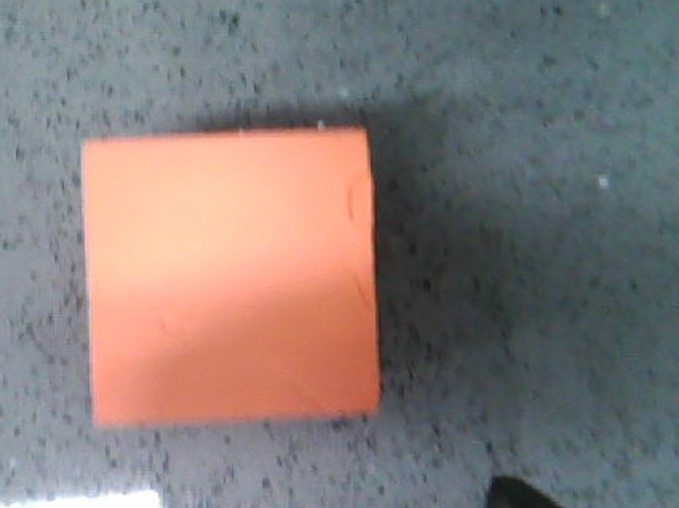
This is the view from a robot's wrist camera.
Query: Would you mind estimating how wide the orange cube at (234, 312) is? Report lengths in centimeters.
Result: Something like 6 cm.
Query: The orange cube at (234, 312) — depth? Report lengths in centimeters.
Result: 16 cm from the camera.
